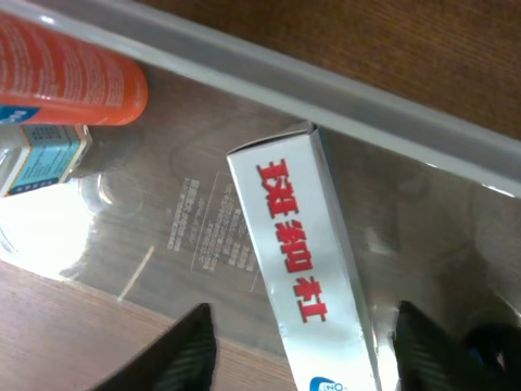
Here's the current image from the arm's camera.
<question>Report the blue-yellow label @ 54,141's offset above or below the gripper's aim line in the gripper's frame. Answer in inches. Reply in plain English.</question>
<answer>The gripper's vertical error to the blue-yellow label @ 54,141, expressed in its own frame, is 1.4 inches up.</answer>
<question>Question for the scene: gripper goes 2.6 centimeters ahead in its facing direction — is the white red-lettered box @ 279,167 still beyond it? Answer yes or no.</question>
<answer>No.</answer>
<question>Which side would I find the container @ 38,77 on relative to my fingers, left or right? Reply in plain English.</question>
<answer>Relative to the gripper, the container @ 38,77 is on the left.</answer>
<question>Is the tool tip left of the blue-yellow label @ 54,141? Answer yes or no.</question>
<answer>No.</answer>
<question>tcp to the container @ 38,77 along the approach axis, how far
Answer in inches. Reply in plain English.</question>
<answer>Along where the gripper points, the separation between its tips and the container @ 38,77 is 0.6 inches.</answer>
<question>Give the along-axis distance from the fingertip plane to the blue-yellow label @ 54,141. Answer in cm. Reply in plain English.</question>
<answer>Moving straight along its axis, the tool tip reaches the level of the blue-yellow label @ 54,141 after 4.5 centimeters.</answer>
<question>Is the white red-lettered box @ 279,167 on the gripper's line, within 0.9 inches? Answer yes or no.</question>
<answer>No.</answer>
